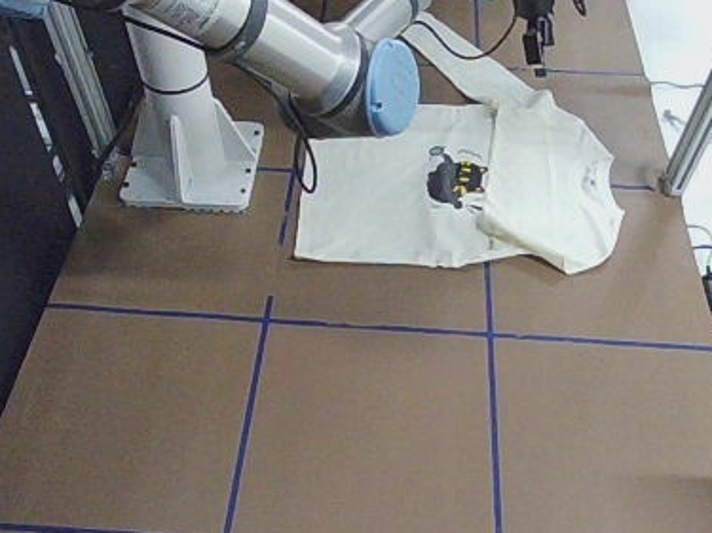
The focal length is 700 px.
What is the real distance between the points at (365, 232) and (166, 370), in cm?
46.6
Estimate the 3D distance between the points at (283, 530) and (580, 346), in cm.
59.7
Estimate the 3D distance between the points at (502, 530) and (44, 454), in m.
0.715
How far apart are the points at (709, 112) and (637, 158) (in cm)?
23.9
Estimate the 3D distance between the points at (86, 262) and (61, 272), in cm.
4.9
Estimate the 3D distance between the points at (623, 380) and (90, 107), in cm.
110.9
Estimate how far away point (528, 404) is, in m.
1.155
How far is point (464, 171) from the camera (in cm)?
148.0
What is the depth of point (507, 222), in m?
1.381
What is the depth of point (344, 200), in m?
1.422
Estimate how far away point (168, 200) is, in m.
1.407
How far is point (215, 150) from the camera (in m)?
1.423
